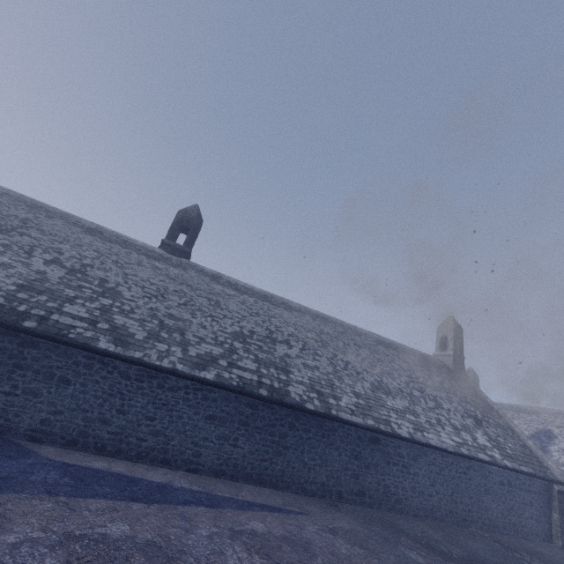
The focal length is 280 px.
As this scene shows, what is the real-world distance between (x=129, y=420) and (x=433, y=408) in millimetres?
14997

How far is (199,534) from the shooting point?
5934 millimetres

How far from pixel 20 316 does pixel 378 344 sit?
19065 millimetres

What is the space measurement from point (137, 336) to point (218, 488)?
573 centimetres

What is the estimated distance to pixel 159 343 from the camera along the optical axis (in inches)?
415

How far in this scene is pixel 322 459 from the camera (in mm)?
10992

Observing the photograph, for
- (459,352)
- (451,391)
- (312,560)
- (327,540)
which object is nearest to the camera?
(312,560)

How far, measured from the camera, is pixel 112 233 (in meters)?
16.2

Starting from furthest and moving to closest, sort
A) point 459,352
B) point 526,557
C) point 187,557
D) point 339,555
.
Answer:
point 459,352 > point 526,557 > point 339,555 > point 187,557

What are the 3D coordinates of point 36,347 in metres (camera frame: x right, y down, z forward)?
(-7.54, 2.02, 8.66)

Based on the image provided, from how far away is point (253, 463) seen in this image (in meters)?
10.1

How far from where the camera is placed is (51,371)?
865cm

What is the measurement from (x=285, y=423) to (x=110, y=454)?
583 centimetres

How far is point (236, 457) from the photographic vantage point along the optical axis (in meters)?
9.91

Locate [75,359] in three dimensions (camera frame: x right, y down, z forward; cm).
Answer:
(-655, 247, 894)

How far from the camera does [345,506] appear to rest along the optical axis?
10562 millimetres

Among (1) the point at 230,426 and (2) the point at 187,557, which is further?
(1) the point at 230,426

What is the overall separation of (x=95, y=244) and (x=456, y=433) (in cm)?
2108

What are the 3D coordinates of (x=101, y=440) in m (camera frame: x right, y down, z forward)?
(-5.54, 4.86, 8.67)

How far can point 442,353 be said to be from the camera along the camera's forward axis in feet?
76.4

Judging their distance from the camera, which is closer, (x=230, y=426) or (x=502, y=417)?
(x=230, y=426)

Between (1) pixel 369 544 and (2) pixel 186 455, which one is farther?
(2) pixel 186 455

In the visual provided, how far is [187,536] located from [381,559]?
16.6ft
